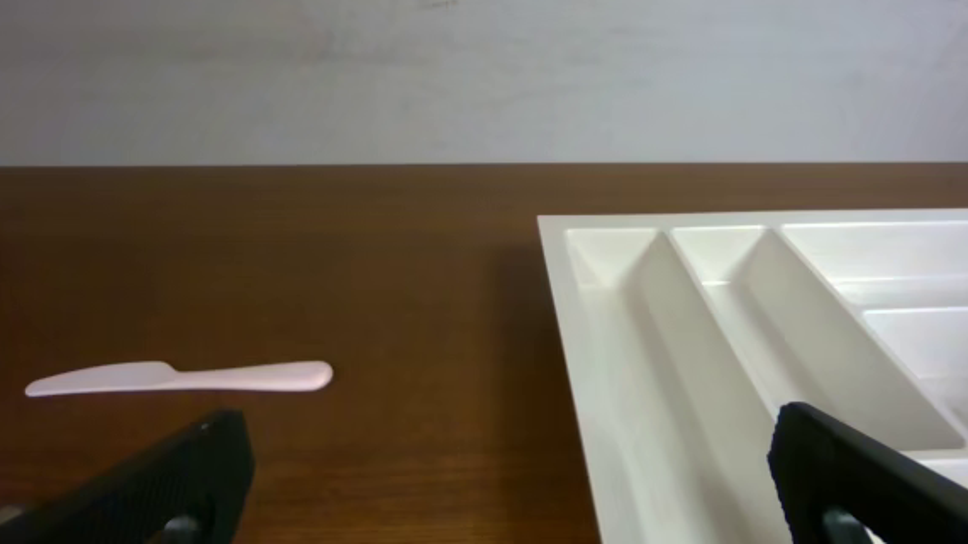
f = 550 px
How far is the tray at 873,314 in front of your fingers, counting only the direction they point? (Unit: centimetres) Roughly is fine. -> 21
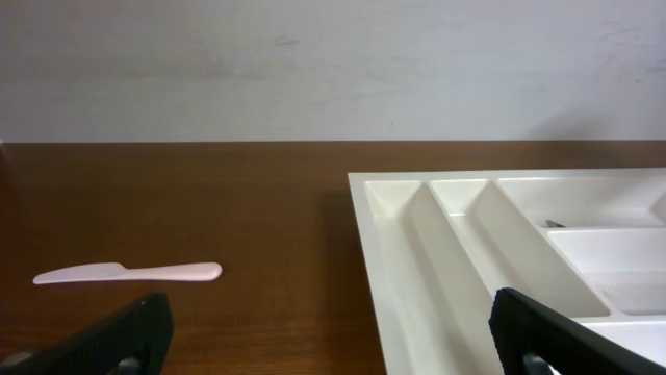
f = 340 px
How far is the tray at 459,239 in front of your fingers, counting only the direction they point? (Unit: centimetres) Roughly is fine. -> 19
